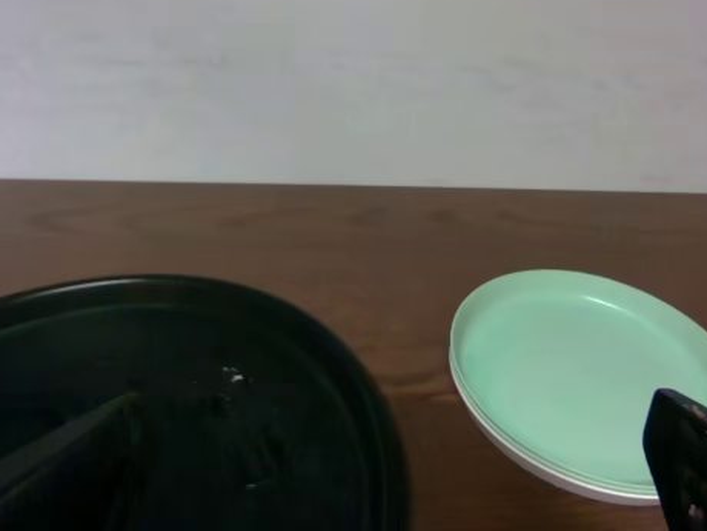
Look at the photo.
lateral gap from the fingertips to the plates seen at x=601, y=368: Right by 145 mm.
left or right from the jaws to the black tray seen at x=134, y=379: Left.
the plates seen at x=601, y=368 forward offset from the gripper tips along the approach axis: 207 mm.
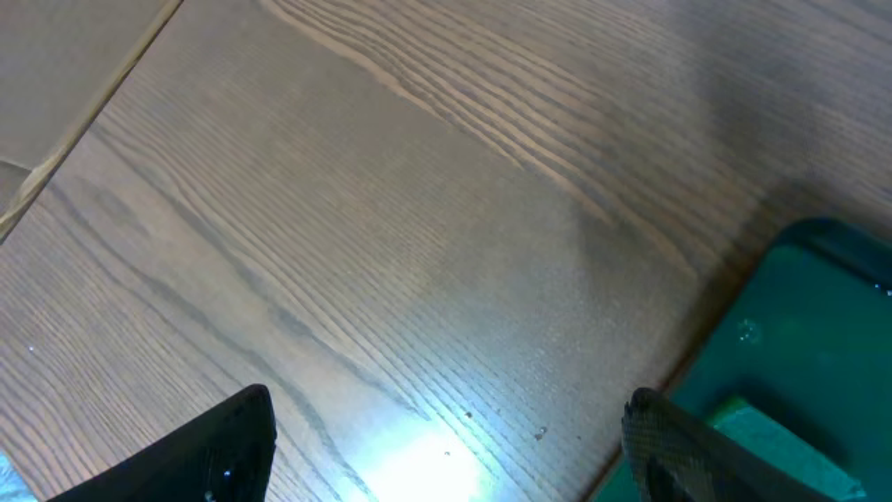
lateral gap from the fingertips to the green tray seen at x=816, y=307: Right by 220 mm.
the green tray seen at x=816, y=307 forward offset from the gripper tips along the approach axis: 156 mm.
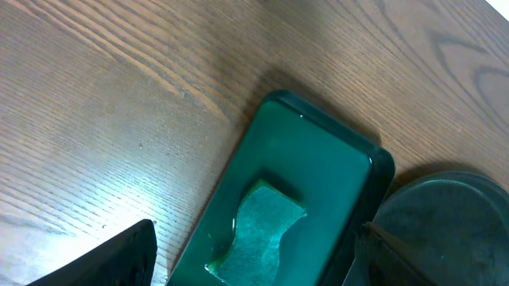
lateral gap from the fingertips to the green tray seen at x=318, y=160: Right by 79 mm.
the green tray seen at x=318, y=160 forward offset from the gripper tips along the approach axis: 214 mm.
